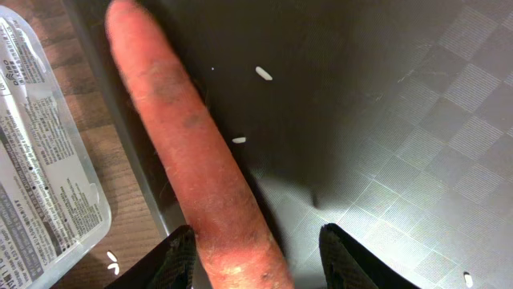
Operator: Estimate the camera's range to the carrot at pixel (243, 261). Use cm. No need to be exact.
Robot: 9 centimetres
